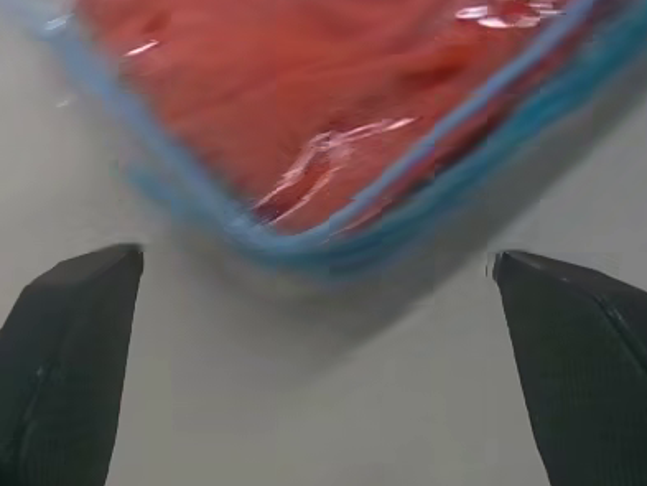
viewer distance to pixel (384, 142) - 0.159 m.
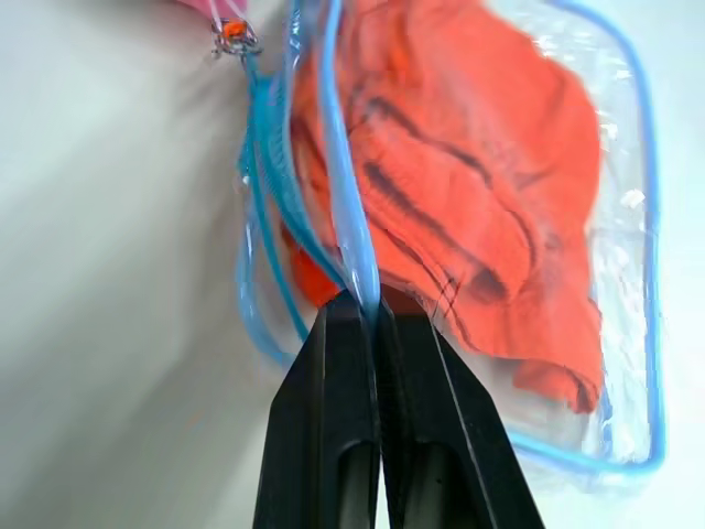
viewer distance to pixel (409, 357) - 0.068 m.
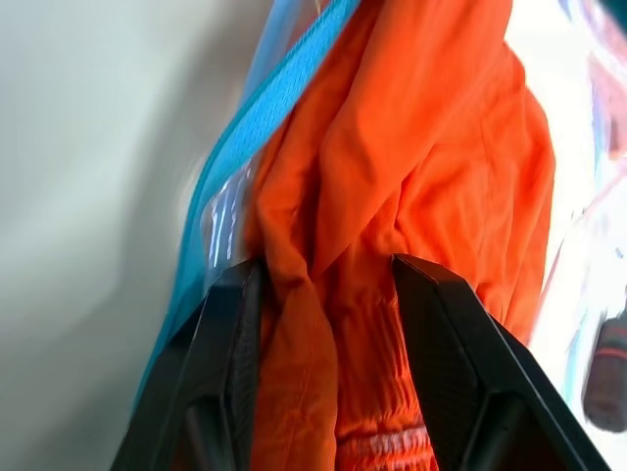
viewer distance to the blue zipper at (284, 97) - 0.086 m.
